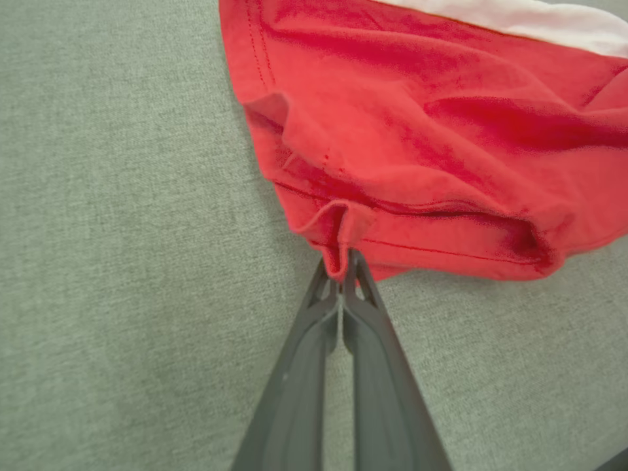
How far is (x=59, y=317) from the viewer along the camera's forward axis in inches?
4.07

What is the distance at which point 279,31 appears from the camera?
0.479ft

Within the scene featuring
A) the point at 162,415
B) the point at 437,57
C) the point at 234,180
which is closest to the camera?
the point at 162,415

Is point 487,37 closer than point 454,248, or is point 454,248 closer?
point 454,248

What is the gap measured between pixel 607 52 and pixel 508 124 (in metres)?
0.105

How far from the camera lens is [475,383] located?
0.376 feet

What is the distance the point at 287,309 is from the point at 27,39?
179 mm

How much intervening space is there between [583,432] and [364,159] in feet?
0.474

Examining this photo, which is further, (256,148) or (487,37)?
(487,37)

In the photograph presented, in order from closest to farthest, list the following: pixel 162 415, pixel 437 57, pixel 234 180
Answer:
pixel 162 415
pixel 234 180
pixel 437 57

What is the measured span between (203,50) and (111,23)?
5.1 cm

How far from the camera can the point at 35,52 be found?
0.477 feet

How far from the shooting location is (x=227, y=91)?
0.142 metres

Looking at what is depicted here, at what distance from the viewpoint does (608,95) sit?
147 millimetres

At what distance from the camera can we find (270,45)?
0.145 metres

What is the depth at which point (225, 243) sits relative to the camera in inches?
4.56

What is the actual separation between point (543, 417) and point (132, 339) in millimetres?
151

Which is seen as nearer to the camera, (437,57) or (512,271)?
(512,271)

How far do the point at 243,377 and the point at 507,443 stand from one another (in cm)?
10.0

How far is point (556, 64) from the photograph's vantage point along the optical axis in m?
0.163

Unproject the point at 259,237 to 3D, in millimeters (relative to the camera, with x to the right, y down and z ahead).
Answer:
(-20, 1, 118)

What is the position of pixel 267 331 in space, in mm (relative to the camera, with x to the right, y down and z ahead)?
(-16, 32, 109)

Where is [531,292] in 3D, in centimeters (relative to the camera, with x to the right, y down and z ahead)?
(9.0, 2.4, 12.6)
